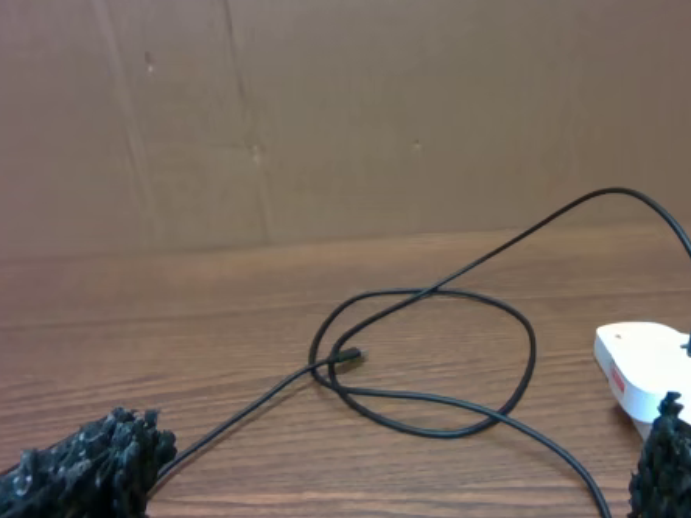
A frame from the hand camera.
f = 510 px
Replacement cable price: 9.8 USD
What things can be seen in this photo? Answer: black cable, white device, table, brown backdrop, dark gripper fingers
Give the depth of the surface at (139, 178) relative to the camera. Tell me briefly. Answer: Roughly 643 millimeters.
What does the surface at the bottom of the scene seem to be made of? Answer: It seems to be made of wood, or something with a wood-grain finish.
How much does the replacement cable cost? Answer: The replacement cable costs 9.8 USD.
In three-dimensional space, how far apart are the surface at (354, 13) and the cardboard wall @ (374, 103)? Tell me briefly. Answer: 95 millimeters
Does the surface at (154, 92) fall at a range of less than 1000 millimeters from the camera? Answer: yes
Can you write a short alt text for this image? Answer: A loosely looped black cable lies on a tabletop in front of a plain brown backdrop.
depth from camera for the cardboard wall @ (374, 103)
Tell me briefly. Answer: 571 millimeters.
